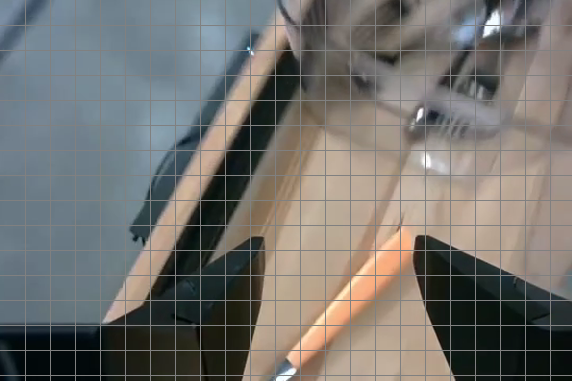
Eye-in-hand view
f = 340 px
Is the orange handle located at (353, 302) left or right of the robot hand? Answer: right
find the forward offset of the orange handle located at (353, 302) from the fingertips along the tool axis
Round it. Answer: 9 cm
